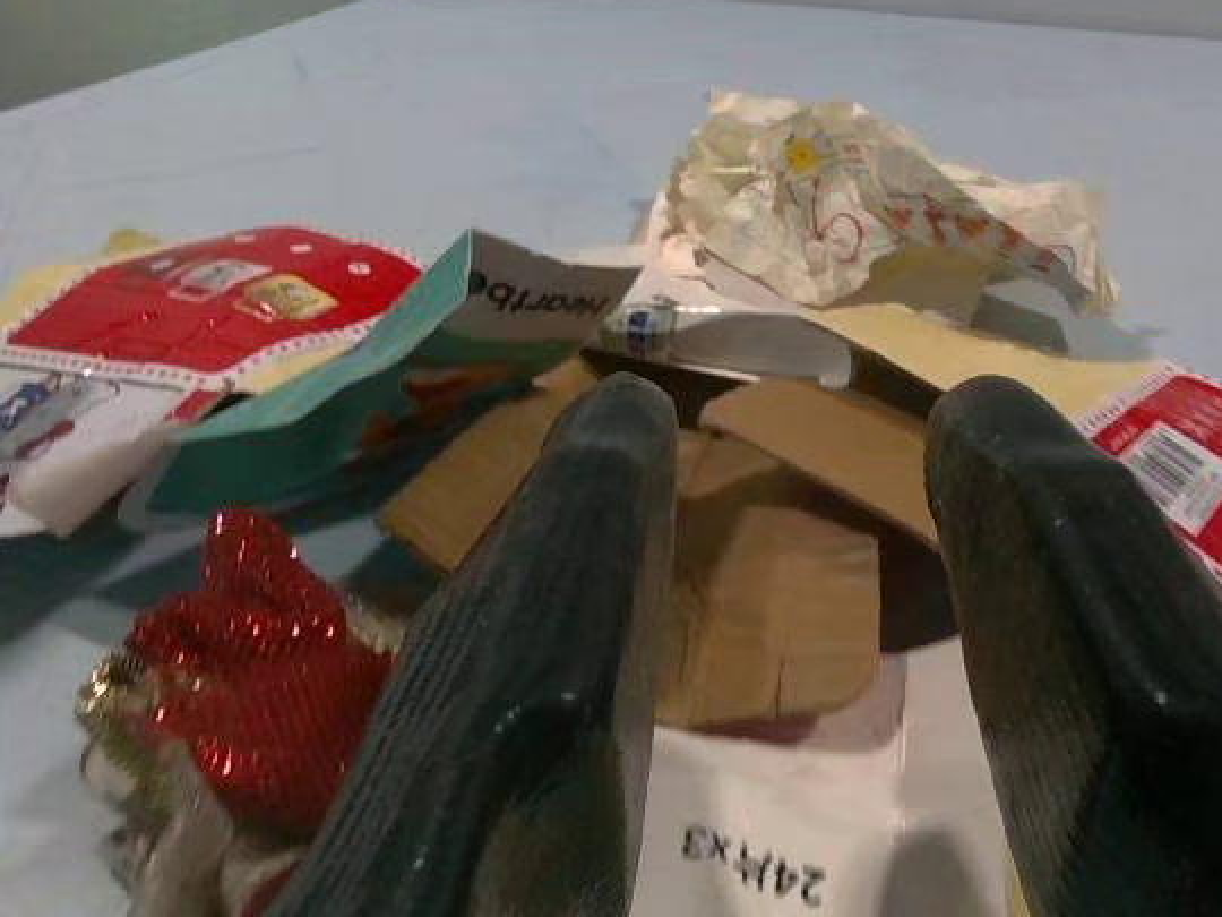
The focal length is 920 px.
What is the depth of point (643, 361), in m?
0.218
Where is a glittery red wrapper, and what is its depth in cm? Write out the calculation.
Position in the image: (268, 696)
Endpoints: (190, 746), (340, 601)
Apparent size = sqrt((340 - 190)**2 + (746 - 601)**2) = 209 px
Physical size ~ 2.6 cm
Distance = focal length * physical size / apparent size = 920 * 2.6 / 209 = 11.4 cm
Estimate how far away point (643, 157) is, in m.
0.398
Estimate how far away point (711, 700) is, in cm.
14.8
